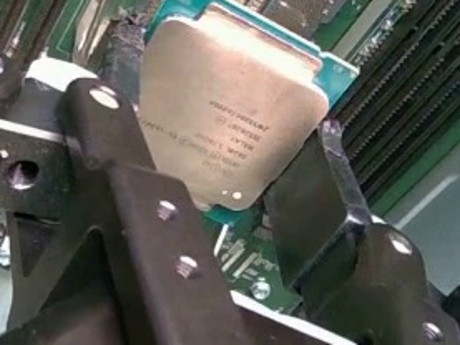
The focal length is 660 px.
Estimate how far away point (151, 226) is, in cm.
8.2
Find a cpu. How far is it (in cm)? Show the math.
Pixel: (239, 92)
Edges: (142, 56), (299, 150)
Apparent span = √((299 − 142)² + (150 − 56)²) = 183 px
True span ≈ 4.3 cm
Depth = focal length × true span ÷ apparent span = 660 × 4.3 ÷ 183 = 15.5 cm
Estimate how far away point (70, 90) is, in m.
0.11
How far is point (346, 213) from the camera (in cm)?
12.7
